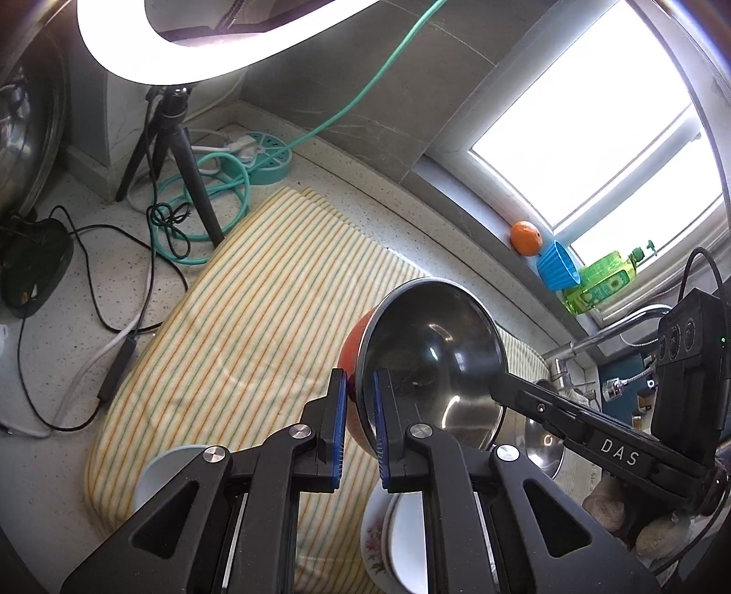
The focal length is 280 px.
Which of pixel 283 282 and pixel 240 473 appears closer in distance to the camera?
pixel 240 473

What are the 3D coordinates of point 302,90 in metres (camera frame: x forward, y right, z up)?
(0.363, -0.097, 0.358)

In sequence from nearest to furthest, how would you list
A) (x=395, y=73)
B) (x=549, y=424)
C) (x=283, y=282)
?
(x=549, y=424) → (x=283, y=282) → (x=395, y=73)

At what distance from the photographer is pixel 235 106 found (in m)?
0.39

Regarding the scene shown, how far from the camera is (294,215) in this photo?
333 millimetres

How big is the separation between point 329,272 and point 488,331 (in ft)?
0.66

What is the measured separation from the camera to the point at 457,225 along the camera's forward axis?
1.600 ft

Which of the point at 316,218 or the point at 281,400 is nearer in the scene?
the point at 281,400

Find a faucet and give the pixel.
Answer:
(608,334)

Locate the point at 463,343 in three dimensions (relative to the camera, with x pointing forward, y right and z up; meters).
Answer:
(0.171, 0.067, -0.025)

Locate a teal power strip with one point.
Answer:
[264, 158]

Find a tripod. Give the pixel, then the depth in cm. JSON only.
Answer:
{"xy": [182, 151], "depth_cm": 19.2}

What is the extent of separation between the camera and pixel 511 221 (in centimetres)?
54.5

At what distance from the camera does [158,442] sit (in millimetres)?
161

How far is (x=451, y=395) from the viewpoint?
6.52 inches

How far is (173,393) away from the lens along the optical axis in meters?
0.19

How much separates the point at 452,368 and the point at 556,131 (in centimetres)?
56.4

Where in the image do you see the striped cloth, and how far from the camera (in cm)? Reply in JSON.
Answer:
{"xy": [255, 311], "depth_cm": 25.5}

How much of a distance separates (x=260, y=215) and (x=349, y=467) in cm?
28.4

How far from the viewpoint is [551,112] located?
0.36m

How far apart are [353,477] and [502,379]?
0.542ft
